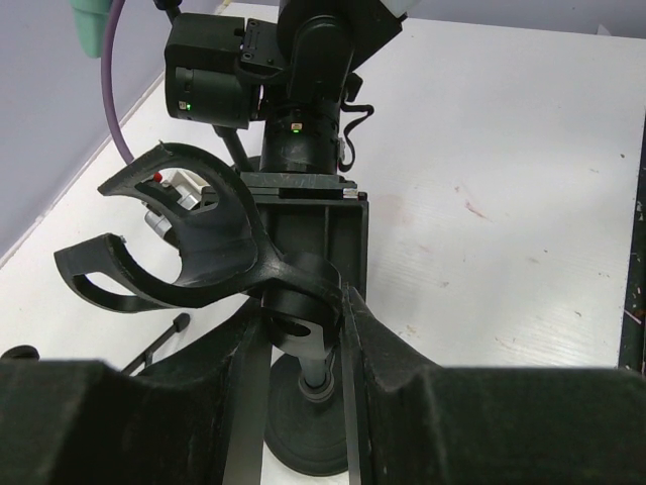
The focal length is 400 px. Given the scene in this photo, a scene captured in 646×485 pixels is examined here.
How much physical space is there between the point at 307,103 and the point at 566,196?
13.11 inches

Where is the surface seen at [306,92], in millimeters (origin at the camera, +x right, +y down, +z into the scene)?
(-12, -100, 254)

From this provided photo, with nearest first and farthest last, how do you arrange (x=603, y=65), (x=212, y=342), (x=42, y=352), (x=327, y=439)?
(x=212, y=342) < (x=327, y=439) < (x=42, y=352) < (x=603, y=65)

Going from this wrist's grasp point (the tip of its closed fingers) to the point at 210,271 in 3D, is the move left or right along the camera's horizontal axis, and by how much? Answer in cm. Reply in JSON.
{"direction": "left", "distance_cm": 2.6}

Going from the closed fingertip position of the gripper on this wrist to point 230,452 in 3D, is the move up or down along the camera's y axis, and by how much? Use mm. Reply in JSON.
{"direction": "down", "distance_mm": 19}

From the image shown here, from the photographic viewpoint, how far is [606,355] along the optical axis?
13.88 inches

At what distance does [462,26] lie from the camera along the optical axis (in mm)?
616

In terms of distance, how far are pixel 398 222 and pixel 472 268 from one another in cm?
9.7

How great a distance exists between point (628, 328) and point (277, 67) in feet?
1.251

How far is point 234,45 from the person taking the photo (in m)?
0.252

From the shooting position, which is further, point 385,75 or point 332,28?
point 385,75

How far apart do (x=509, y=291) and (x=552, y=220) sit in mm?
100

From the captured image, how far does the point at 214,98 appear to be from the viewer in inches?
10.56

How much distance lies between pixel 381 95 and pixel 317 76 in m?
0.354

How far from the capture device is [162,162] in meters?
0.094

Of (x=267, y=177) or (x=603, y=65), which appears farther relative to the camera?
(x=603, y=65)

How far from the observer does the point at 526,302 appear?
0.387 metres

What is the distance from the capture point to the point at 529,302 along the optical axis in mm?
387

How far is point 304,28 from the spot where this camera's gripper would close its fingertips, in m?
0.157

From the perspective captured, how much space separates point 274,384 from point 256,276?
0.301 m

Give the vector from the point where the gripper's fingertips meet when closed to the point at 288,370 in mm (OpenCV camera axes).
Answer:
(-30, 100, 231)

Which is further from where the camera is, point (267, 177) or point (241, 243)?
point (267, 177)

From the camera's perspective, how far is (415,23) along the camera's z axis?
0.637 m

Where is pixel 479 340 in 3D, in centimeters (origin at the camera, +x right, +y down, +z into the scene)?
(14.8, 8.9, 37.7)

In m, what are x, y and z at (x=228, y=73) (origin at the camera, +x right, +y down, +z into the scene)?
(-0.065, -0.116, 0.262)

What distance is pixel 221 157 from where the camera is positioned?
1.822 ft

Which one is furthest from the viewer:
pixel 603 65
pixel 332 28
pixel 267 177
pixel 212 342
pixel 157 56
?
pixel 157 56
